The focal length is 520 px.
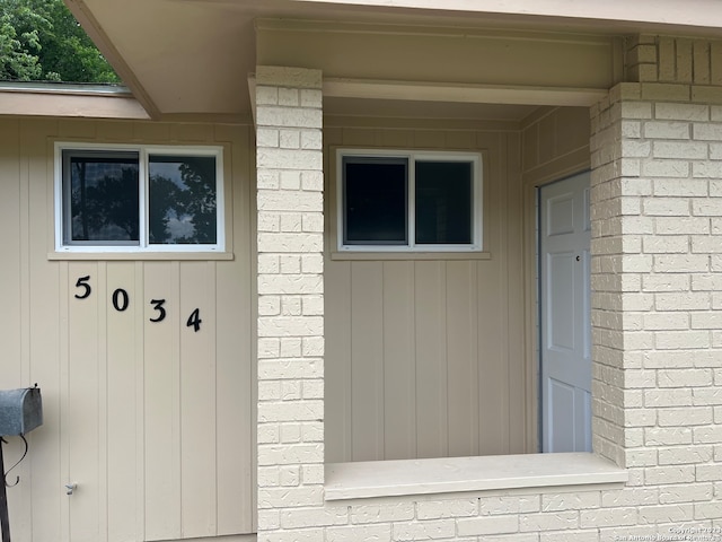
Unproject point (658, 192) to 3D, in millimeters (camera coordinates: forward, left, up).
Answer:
(2260, -1304, 344)

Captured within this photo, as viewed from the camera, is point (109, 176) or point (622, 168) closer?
point (622, 168)

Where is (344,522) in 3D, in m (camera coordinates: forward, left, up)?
(2.09, 0.07, -1.02)

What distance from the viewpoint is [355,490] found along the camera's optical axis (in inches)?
81.9

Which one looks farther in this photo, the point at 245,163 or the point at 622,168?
the point at 245,163

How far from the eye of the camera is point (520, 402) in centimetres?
348

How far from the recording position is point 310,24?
2.11m

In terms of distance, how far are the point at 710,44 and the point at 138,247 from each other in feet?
10.5

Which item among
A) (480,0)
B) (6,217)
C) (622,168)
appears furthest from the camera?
(6,217)

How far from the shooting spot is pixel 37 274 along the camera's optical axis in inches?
122

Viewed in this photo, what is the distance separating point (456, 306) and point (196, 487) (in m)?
2.01

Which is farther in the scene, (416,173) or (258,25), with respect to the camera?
(416,173)

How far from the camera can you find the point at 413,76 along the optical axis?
2.20 metres

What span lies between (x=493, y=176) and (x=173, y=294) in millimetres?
2230

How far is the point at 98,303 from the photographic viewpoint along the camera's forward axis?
124 inches

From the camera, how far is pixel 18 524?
3062 millimetres

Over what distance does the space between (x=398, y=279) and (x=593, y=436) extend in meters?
1.46

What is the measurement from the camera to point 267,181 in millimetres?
2072

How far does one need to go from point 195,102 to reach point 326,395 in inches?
77.3

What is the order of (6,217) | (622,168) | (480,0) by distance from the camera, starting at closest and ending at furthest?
(480,0)
(622,168)
(6,217)

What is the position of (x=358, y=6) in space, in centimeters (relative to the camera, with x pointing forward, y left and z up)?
(187, 1, 96)

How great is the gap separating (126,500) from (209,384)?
2.77 ft

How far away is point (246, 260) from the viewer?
330 cm
